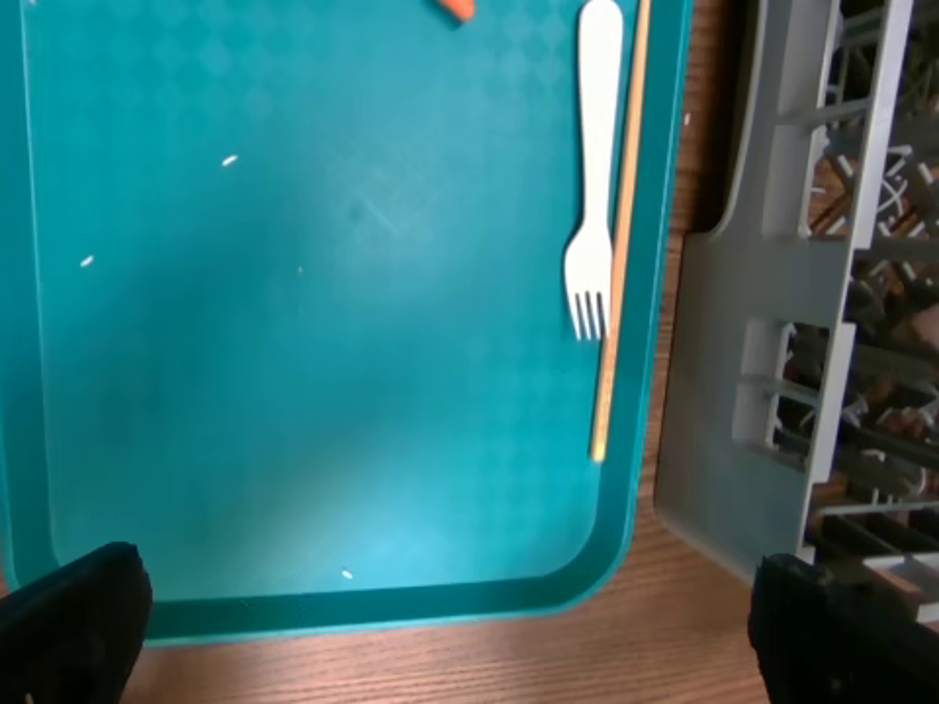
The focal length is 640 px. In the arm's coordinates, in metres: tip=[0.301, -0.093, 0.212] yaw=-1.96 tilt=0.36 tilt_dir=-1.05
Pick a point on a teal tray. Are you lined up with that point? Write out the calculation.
Teal tray: at (290, 370)
Going straight down, the gripper lands at: (346, 347)
Error right in the image ≈ -0.026 m
Error up in the image ≈ -0.010 m
Image right, in the arm's axes = (cos(yaw), sin(yaw)) = (cos(-1.96), sin(-1.96)) = (-0.379, -0.925)
Image up, in the arm's axes = (-sin(yaw), cos(yaw)) = (0.925, -0.379)
Move = error right × image right + error up × image up = -0.026 × (-0.379, -0.925) + (-0.010) × (0.925, -0.379) = (0.001, 0.028) m
Target = tip + move = (0.301, -0.093) + (0.001, 0.028) = (0.302, -0.065) m
Distance to move = √(0.001² + 0.028²) = 0.028 m
Lined up (within 0.02 m)? 0.028 ≥ 0.02, so no
